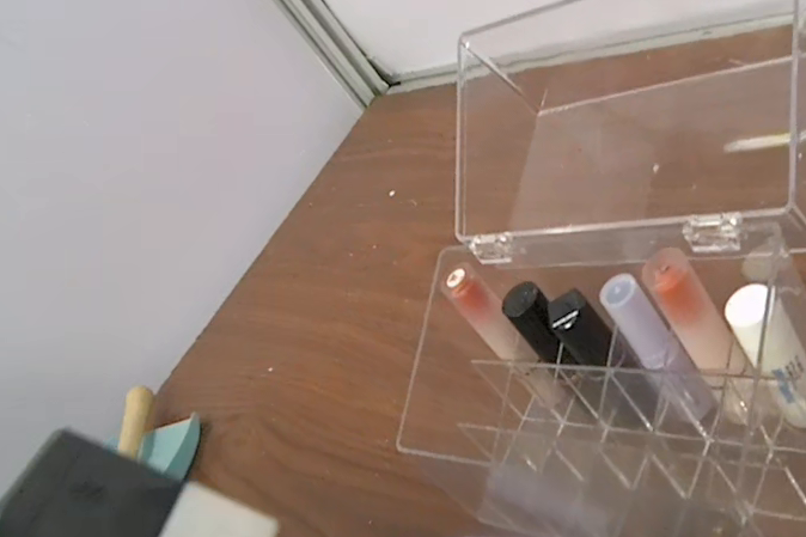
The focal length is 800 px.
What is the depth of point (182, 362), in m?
0.773
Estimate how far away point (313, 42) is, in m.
0.863
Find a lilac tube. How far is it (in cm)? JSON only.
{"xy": [633, 311], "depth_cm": 34.0}
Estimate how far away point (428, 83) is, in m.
0.837
